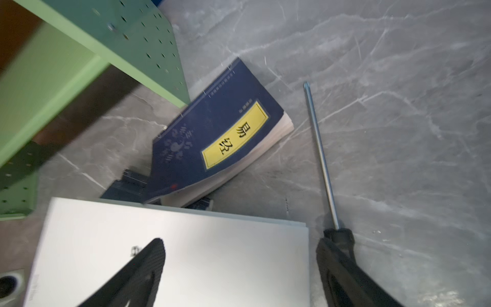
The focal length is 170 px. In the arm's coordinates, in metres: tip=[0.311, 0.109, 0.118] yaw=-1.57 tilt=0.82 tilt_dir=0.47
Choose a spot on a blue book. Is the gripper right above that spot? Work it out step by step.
Blue book: at (234, 122)
Where the gripper would land: (262, 232)
Error right in the image ≈ -0.048 m
Error up in the image ≈ 0.111 m
Image right, in the arm's axes = (cos(yaw), sin(yaw)) = (cos(-1.57), sin(-1.57)) = (0.001, -1.000)
Image up, in the arm's axes = (-sin(yaw), cos(yaw)) = (1.000, 0.001)
Move = error right × image right + error up × image up = -0.048 × (0.001, -1.000) + 0.111 × (1.000, 0.001) = (0.111, 0.048) m
Goal = tip + move = (0.311, 0.109) + (0.111, 0.048) = (0.422, 0.157) m
Length of the move = √(0.111² + 0.048²) = 0.121 m
Lined up (within 0.02 m)? 0.121 ≥ 0.02, so no
